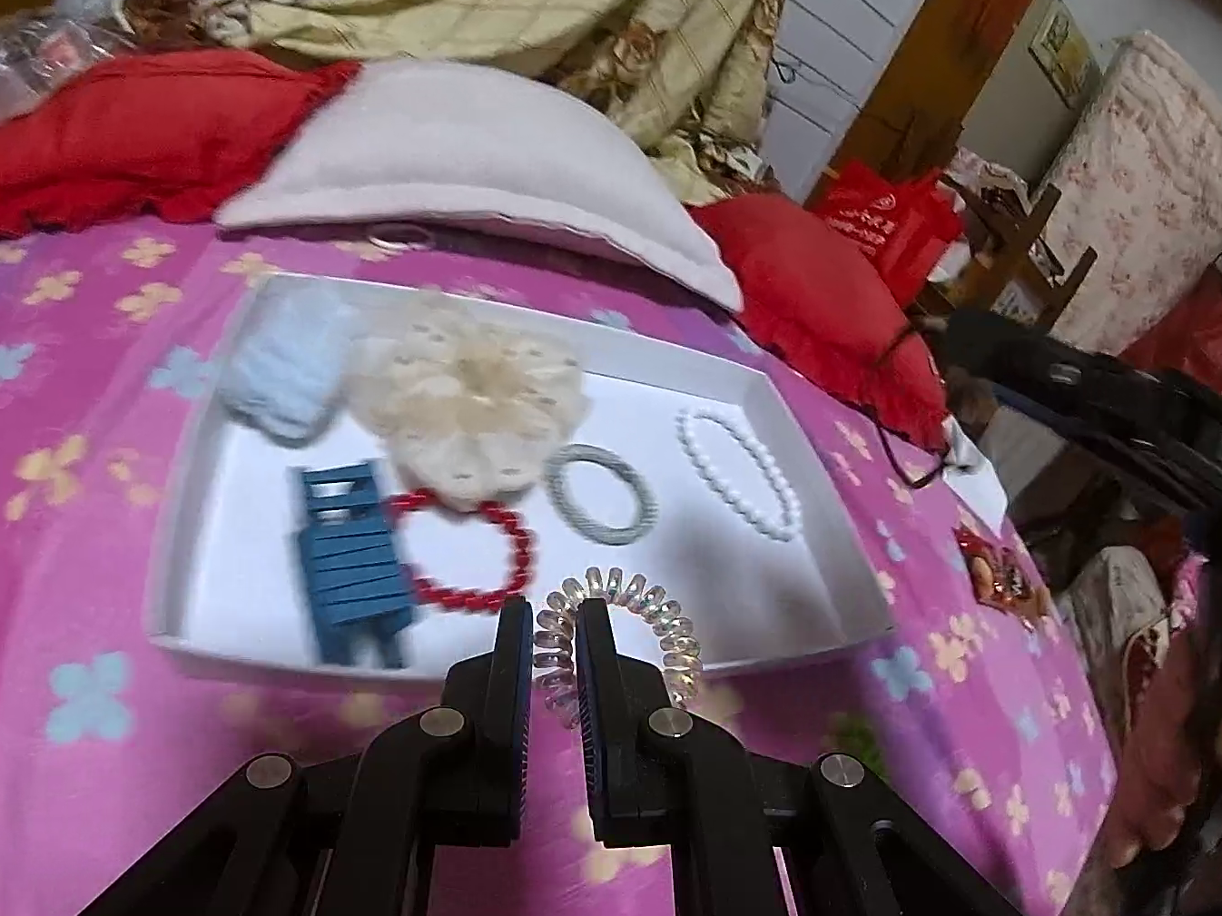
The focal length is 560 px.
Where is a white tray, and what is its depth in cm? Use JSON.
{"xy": [812, 472], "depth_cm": 32.8}
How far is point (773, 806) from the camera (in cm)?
6.4
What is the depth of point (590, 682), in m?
0.091
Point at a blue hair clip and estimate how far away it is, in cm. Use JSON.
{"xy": [353, 563], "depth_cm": 15.9}
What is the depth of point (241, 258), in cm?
30.1
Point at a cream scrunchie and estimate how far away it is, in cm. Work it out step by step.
Pixel: (467, 390)
Edges: (353, 346), (556, 453)
Size in the image = √((556 - 353)² + (453 - 346)²) = 229 px
Physical size ≈ 10.5 cm
Distance = focal length × physical size / size in the image = 560 × 10.5 / 229 = 25.7 cm
